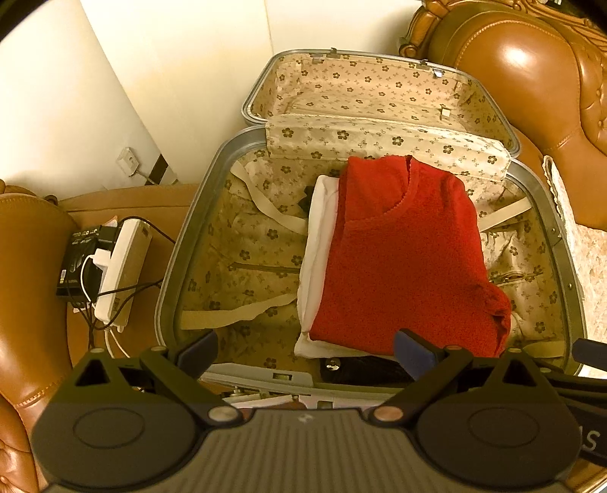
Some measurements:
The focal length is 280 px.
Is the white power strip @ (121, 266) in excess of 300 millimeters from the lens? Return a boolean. True
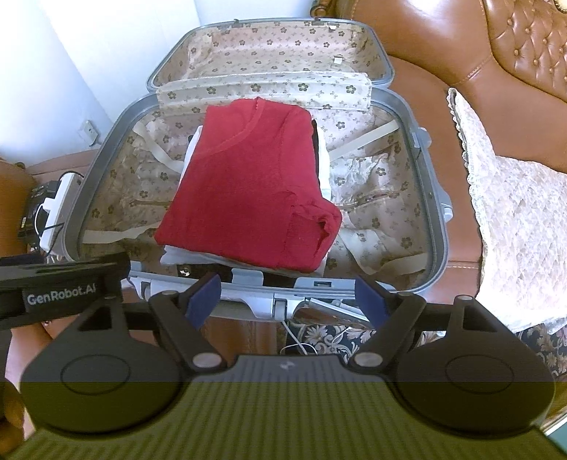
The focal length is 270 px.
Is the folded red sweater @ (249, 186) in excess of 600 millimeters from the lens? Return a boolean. False
